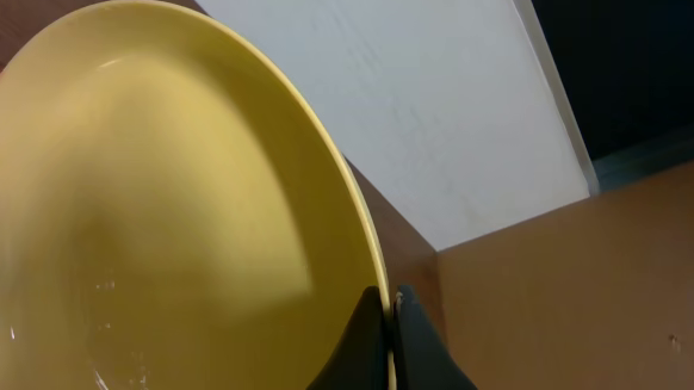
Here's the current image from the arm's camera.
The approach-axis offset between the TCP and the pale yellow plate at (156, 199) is 45 mm.
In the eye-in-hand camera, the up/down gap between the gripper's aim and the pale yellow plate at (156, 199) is 8 mm up.
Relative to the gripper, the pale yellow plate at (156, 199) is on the left.
